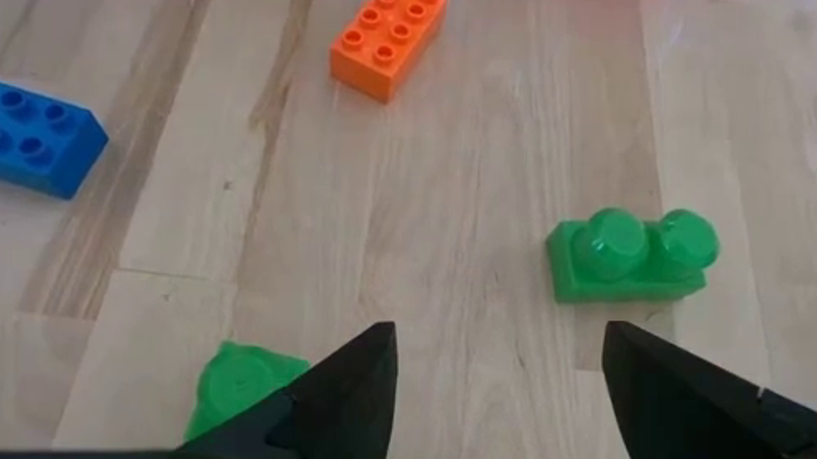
**If a tool sweeps the blue block at (23, 139) rightward in the camera image, does the blue block at (23, 139) get closer to the green block at (623, 259)?**
Yes

**If the robot clears objects from right to left in the image, which does it pick first, the green block at (623, 259) or the blue block at (23, 139)?**
The green block

